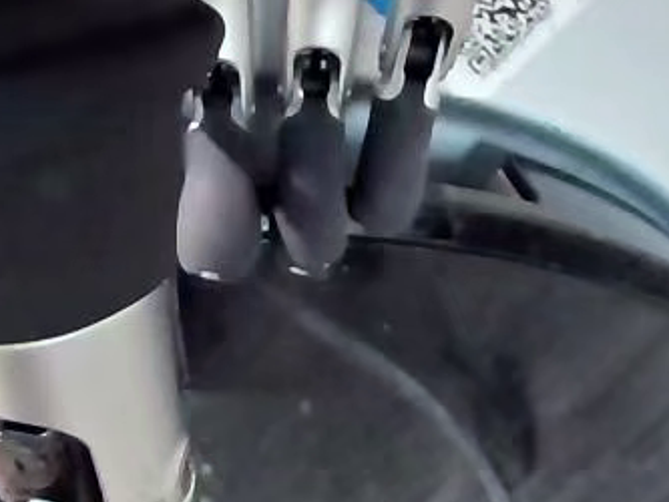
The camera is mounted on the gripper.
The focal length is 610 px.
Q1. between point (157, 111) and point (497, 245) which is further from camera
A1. Point (497, 245)

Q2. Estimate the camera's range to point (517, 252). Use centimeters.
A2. Roughly 15.5cm

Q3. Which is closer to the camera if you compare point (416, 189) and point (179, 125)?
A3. Point (179, 125)

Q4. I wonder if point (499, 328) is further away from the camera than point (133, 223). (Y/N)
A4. Y

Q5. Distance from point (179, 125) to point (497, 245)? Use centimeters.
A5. Roughly 10.6cm

